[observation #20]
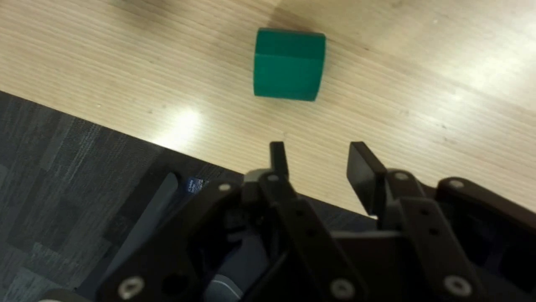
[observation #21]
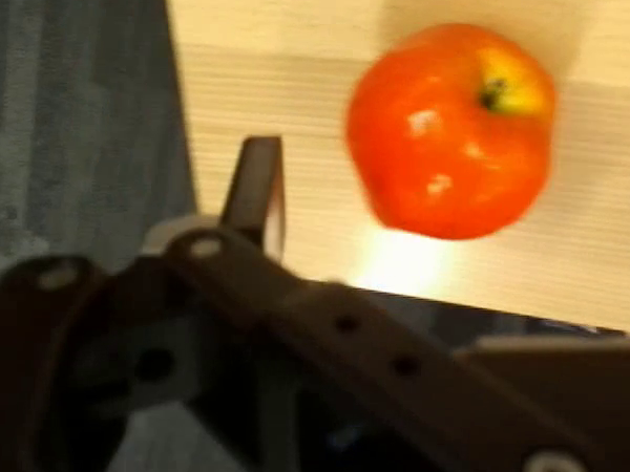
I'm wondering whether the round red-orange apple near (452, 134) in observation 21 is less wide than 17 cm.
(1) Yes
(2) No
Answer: (1) Yes
